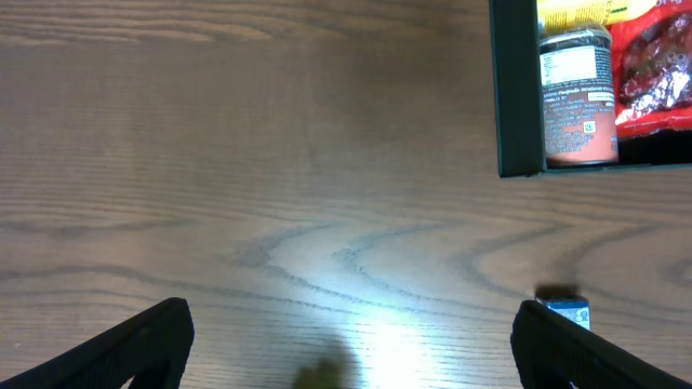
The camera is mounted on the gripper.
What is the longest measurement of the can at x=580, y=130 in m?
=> 0.102
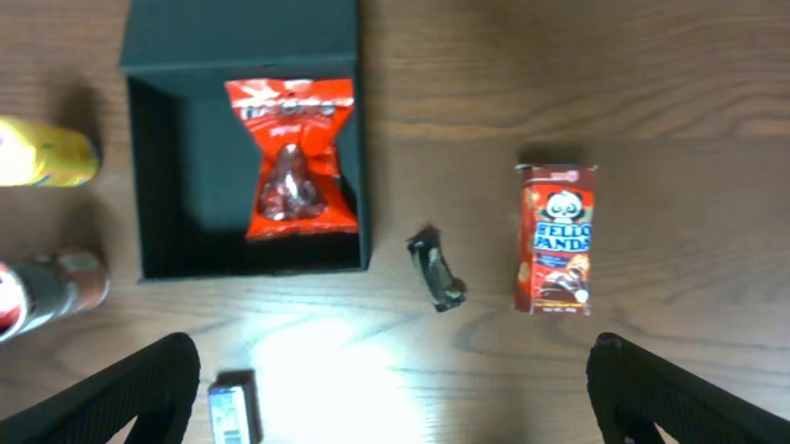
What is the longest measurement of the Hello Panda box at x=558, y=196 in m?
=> 0.138
